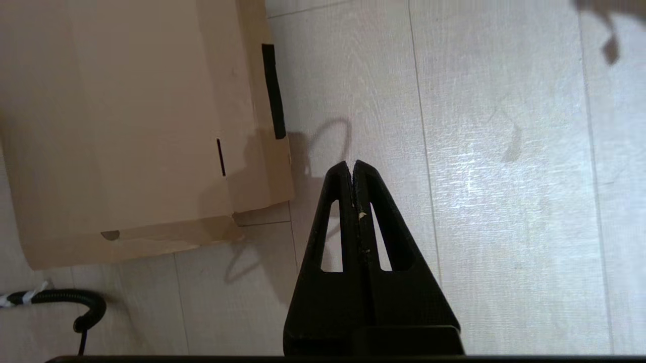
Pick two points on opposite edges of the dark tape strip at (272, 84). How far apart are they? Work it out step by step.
Actual span ≈ 11.2 cm
Opposite edges: (267, 44), (280, 139)
Span in pixels = √((280 - 267)² + (139 - 44)²) = 96 px
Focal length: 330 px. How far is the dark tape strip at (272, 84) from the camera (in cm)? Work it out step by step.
Depth = focal length × actual span / span in pixels = 330 × 11.2 / 96 = 38.5 cm
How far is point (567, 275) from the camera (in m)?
0.427
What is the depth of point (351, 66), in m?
0.455
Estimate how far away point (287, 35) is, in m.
0.467
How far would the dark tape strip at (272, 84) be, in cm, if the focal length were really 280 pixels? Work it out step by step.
Depth = focal length × actual span / span in pixels = 280 × 11.2 / 96 = 32.7 cm
